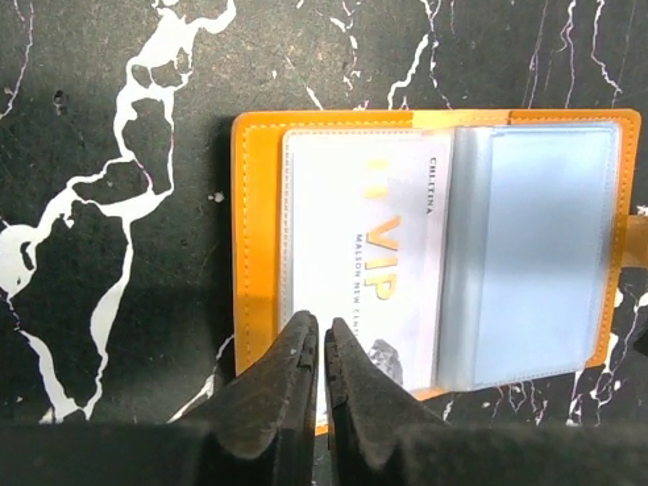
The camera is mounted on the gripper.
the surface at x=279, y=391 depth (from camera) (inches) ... 4
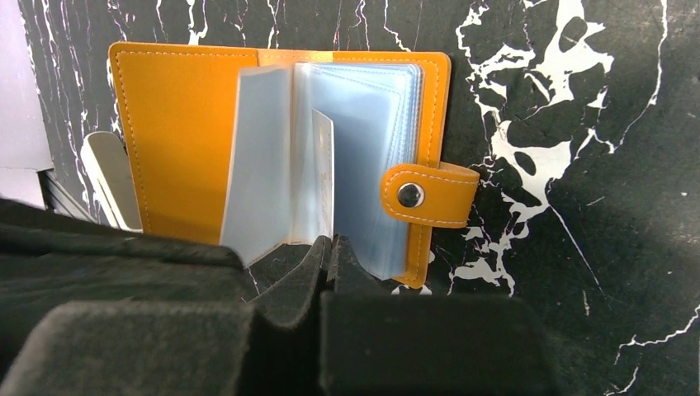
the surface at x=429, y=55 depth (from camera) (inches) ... 5
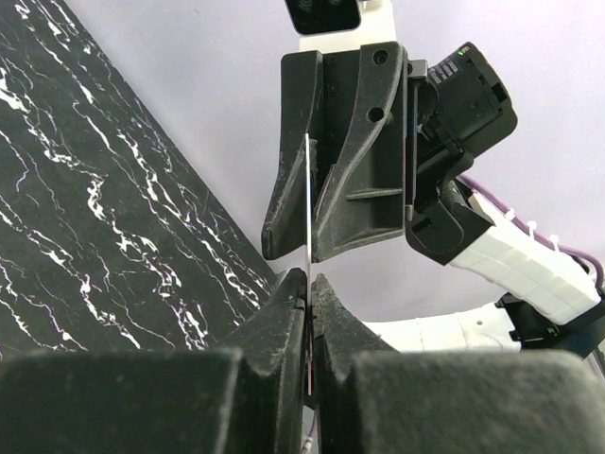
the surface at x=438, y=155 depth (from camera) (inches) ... 12
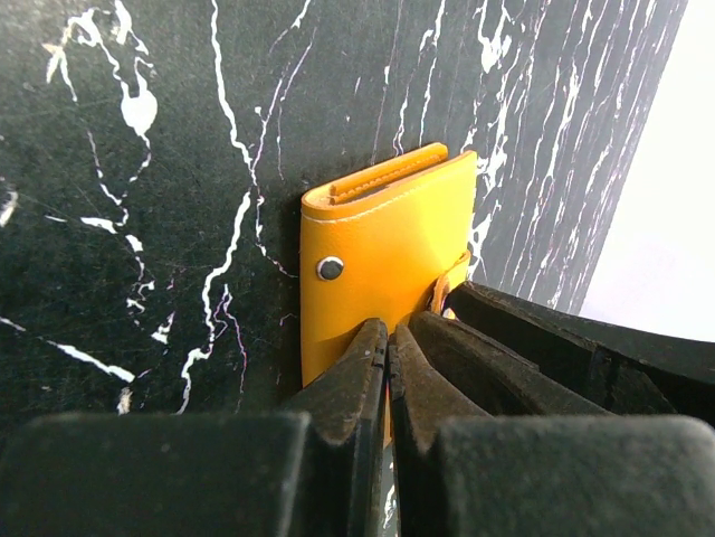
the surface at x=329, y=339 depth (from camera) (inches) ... 5
